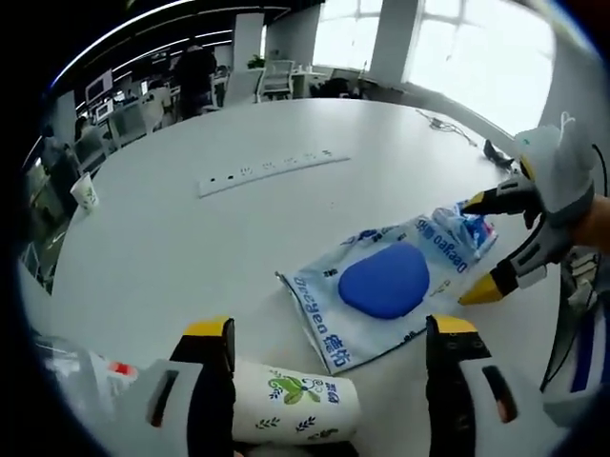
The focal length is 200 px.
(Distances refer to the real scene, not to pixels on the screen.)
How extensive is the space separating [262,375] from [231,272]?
12.9cm

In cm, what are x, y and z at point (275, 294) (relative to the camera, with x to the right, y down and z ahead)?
(-4.7, 5.9, 19.0)

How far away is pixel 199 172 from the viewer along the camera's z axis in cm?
31.7

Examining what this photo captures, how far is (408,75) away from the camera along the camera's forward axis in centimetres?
180.0

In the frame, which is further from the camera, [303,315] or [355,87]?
[355,87]

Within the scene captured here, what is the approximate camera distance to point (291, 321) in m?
0.17

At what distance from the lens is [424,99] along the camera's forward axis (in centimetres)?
178.5

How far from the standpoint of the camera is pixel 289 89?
242.0 cm

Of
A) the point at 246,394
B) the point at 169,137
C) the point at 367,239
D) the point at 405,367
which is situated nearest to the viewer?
the point at 246,394

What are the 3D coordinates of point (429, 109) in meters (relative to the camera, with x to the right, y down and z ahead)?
(1.250, -1.470, 1.801)

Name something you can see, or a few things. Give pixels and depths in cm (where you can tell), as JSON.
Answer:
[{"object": "cable", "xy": [446, 126]}, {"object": "white table", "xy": [191, 248], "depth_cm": 21.1}, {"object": "pack", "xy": [468, 227], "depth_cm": 24.8}, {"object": "clear plastic bag", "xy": [84, 383]}, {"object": "red label", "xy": [123, 368]}, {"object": "long white power strip", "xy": [272, 169], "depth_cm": 33.3}]

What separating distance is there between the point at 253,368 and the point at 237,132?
53.0 centimetres

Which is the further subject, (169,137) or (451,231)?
(169,137)

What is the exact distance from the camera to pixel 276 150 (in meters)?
0.38

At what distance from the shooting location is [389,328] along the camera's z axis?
16.7cm

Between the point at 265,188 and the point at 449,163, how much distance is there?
511 millimetres

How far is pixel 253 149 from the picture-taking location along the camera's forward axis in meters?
0.38

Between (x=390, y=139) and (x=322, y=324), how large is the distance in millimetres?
530
